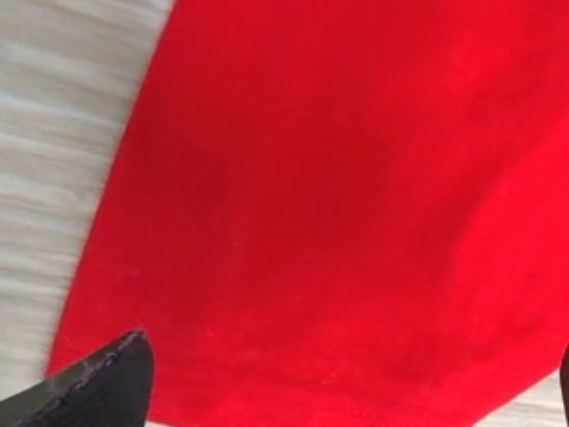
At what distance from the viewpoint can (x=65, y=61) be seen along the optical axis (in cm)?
17.0

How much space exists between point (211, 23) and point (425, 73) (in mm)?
55

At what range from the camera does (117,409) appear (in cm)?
13.0

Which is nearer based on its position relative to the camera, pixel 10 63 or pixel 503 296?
pixel 10 63

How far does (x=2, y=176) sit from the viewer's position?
0.571 feet

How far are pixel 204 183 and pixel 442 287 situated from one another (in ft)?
0.240

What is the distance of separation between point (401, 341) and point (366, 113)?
6.6cm

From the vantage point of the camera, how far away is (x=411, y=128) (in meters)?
0.189

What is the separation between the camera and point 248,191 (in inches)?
7.29

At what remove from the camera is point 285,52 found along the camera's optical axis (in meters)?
0.178

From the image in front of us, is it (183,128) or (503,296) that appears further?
(503,296)

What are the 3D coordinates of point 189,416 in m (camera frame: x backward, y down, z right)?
(-0.198, 0.055, -0.026)

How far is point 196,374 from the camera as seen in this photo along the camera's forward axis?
7.66 inches

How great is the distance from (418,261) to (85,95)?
95mm

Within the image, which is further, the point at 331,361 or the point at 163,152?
the point at 331,361

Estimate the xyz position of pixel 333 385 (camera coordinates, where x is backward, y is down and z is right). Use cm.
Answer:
(-20.4, 4.9, 1.4)

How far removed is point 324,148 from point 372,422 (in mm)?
83

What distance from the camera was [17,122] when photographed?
0.564ft

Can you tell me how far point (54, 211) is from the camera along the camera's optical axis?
0.178 metres

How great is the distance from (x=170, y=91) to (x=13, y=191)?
0.042 m

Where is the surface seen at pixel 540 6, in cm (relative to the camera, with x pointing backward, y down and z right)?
(-18.7, -5.4, 6.7)
